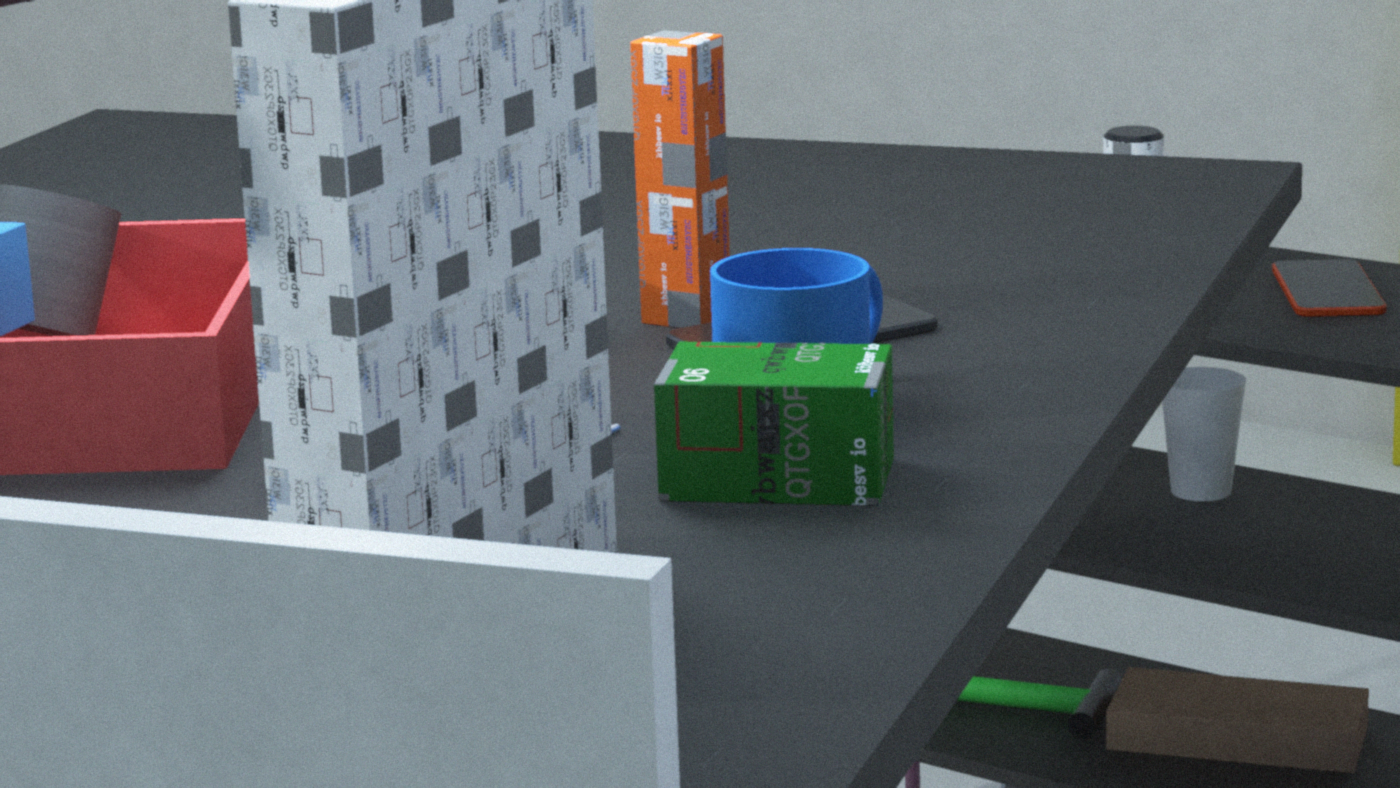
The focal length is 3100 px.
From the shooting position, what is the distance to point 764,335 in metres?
1.70

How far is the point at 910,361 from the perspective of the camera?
71.99 inches

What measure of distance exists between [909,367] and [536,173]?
0.45 metres

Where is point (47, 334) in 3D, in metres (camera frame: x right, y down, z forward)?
(-0.397, -0.036, 1.887)

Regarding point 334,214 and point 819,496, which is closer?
point 334,214

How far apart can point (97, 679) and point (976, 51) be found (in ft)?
12.03

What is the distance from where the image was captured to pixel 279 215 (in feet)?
4.30

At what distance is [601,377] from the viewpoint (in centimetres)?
149.4

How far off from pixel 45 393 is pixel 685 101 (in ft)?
1.42

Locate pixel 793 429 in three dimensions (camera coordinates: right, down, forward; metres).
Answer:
(0.048, 0.018, 1.579)

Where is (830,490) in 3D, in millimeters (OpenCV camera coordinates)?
(67, 49, 1586)

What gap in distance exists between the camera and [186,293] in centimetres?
191.3

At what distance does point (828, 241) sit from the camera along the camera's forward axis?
2.10 m

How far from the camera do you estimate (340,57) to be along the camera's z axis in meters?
1.27

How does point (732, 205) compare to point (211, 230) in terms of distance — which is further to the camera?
point (732, 205)

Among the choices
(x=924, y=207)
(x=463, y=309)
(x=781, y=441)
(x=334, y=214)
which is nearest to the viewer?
(x=334, y=214)

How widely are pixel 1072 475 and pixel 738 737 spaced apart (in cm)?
37.3

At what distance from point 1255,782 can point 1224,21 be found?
6.026 ft

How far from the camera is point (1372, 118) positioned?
4.28 meters

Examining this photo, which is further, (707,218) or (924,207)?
(924,207)

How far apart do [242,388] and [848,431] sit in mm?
369

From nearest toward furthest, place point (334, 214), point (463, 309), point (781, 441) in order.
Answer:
point (334, 214), point (463, 309), point (781, 441)

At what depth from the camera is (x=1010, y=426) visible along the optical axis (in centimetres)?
170.4
